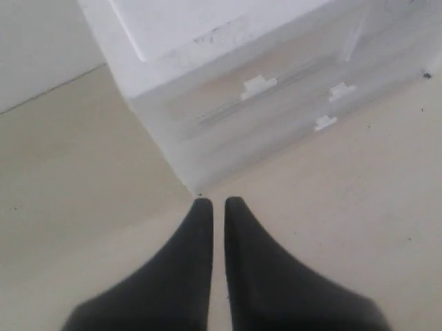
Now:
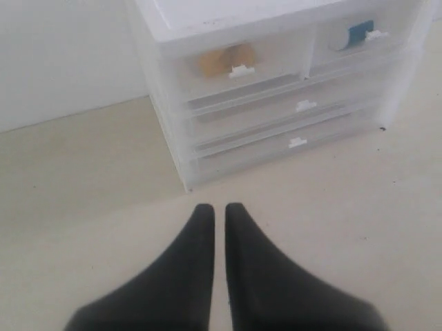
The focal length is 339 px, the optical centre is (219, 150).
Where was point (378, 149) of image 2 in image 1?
[423, 110]
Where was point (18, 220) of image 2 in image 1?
[12, 257]
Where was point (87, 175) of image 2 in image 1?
[75, 187]
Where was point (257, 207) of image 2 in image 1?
[281, 209]
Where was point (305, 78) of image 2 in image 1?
[345, 61]
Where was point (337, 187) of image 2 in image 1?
[374, 172]
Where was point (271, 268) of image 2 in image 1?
on the gripper
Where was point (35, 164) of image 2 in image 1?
[10, 178]
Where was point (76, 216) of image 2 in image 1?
[75, 245]
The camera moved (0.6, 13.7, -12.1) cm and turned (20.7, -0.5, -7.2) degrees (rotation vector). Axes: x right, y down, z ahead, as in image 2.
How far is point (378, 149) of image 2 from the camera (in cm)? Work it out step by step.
Match in image 1: (423, 110)
Lens distortion: small
Corrected for the turn = (423, 110) rotated by (-20.7, 0.5, 7.2) degrees = (430, 262)
Parallax in y = 262 - 149 = 113 px
Pixels from centre = 262 - 150 = 112 px
Depth = (focal length · move down - pixels from centre · move ahead) / parallax = (339 · 13.7 - 112 · (-12.1)) / 113 = (4644.3 - (-1355.2)) / 113 = 5999.5 / 113 = 53.1 cm
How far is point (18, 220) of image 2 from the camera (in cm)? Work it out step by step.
Match in image 1: (12, 257)
Lens distortion: small
Corrected for the turn = (12, 257) rotated by (-20.7, 0.5, 7.2) degrees = (-46, 380)
Parallax in y = 380 - 220 = 160 px
Pixels from centre = 380 - 150 = 230 px
Depth = (focal length · move down - pixels from centre · move ahead) / parallax = (339 · 13.7 - 230 · (-12.1)) / 160 = (4644.3 - (-2783)) / 160 = 7427.3 / 160 = 46.4 cm
